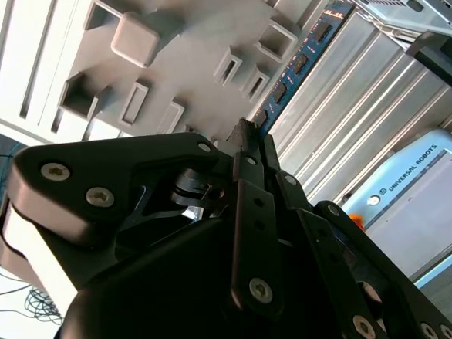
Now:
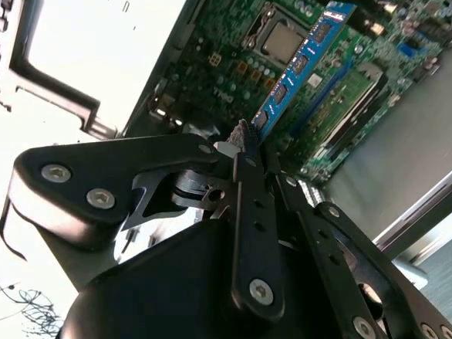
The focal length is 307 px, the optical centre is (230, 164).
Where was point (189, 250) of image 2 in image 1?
on the gripper
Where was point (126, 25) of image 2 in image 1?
out of view
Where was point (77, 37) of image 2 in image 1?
out of view
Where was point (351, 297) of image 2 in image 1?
on the gripper
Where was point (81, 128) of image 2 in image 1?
out of view
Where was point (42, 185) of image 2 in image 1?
on the gripper
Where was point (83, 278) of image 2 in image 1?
on the gripper
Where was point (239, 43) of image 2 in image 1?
out of view
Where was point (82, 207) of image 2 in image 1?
on the gripper
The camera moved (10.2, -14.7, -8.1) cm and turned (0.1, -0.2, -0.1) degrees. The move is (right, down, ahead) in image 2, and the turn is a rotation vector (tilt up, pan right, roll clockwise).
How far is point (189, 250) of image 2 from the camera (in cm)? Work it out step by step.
Same point in image 1: it moves with the camera, so can't triangulate
Depth by eye ≈ 7.7 cm
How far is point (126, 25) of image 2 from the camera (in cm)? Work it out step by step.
Same point in image 1: out of view, so can't triangulate
Depth by eye ≈ 18.9 cm
